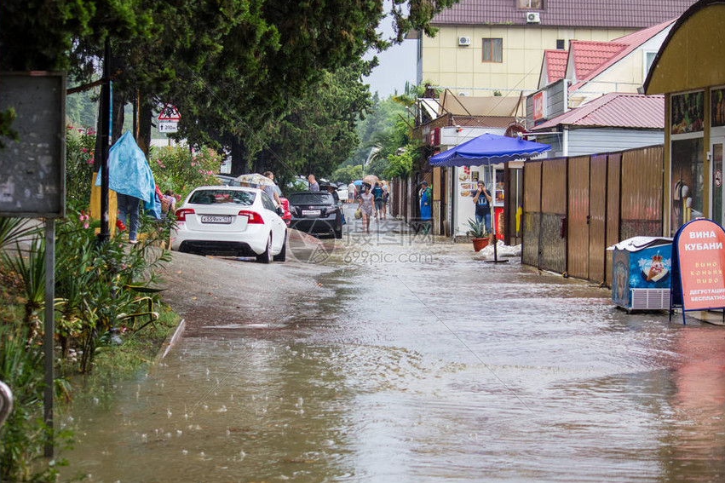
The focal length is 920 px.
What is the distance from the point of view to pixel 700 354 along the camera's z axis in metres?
9.19

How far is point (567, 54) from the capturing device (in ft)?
119

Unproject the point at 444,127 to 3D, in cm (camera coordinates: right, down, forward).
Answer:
(312, -436, 3522)

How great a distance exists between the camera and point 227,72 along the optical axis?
10818 mm

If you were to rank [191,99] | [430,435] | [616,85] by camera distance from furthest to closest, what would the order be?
[616,85] > [191,99] > [430,435]

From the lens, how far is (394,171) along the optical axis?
5091 cm

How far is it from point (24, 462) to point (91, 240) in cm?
405

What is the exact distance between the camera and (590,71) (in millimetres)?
33168

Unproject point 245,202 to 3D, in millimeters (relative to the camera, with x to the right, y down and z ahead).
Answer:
(-2359, -792, 18653)

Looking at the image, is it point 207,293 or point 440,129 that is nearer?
point 207,293

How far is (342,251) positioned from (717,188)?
13.5 meters

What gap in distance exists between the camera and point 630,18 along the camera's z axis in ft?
186

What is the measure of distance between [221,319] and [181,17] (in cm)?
405

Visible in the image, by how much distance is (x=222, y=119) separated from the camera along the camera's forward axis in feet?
62.8

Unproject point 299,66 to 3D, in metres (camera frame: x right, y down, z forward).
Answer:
(-0.75, -2.08, 10.95)

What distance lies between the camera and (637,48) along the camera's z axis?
104ft

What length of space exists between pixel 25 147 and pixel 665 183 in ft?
34.7

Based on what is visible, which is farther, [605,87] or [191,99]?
[605,87]

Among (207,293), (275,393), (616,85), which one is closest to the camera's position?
(275,393)

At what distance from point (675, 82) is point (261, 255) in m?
9.14

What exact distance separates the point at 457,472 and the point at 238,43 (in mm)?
5946

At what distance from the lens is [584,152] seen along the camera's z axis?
24.5 metres

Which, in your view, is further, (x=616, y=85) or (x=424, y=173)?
(x=424, y=173)
